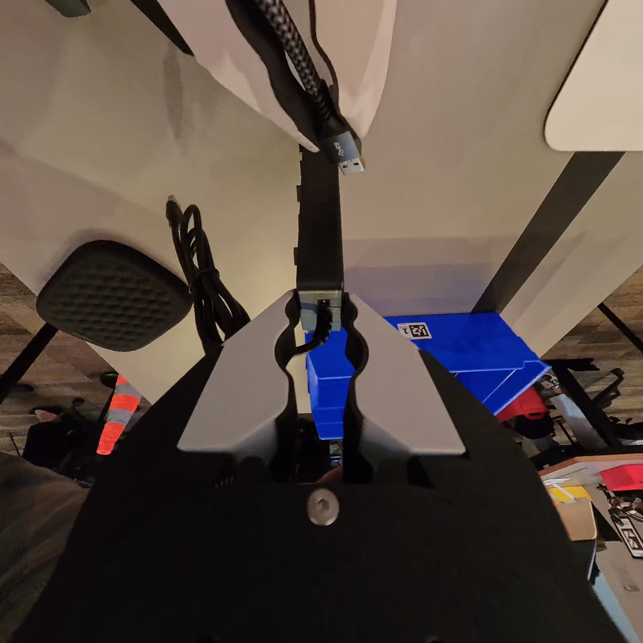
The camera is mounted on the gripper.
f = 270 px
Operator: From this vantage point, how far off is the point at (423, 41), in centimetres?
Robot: About 18.4 cm from the camera.
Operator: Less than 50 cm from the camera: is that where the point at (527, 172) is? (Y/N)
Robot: Y
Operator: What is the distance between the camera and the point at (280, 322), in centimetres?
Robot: 10.7 cm or so.
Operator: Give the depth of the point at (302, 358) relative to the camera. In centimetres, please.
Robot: Maybe 46.5 cm.
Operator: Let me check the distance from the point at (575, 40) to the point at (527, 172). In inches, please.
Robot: It comes to 3.4 in.
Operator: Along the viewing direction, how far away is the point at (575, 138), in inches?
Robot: Its depth is about 9.0 in.
